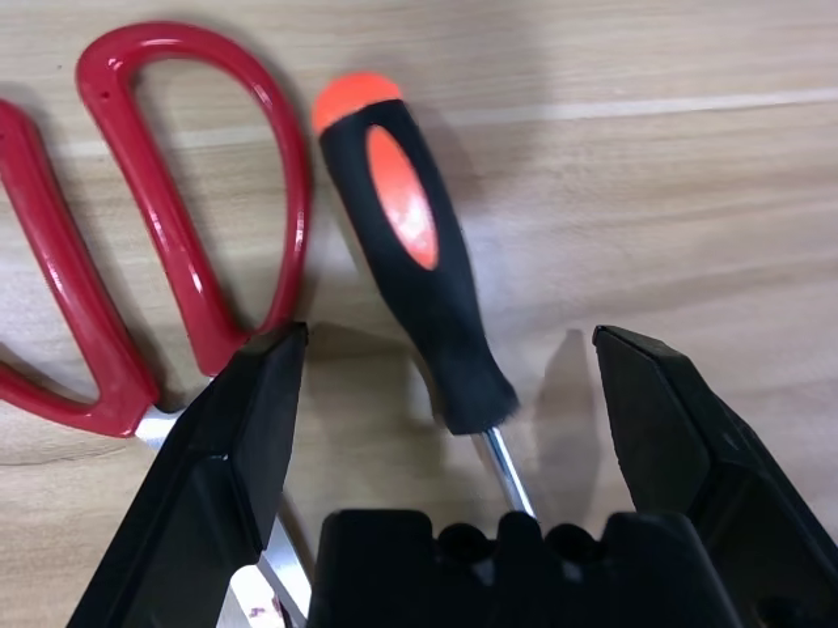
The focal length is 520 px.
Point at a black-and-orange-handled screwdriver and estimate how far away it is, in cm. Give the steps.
Location: (380, 162)
Edges: (394, 313), (473, 280)
Size in pixels = √((473 − 394)² + (313 − 280)²) = 86 px
Physical size ≈ 2.0 cm
Distance = focal length × physical size ÷ size in pixels = 520 × 2.0 ÷ 86 = 12.1 cm
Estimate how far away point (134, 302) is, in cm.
12.7
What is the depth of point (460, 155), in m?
0.14
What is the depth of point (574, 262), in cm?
13.6
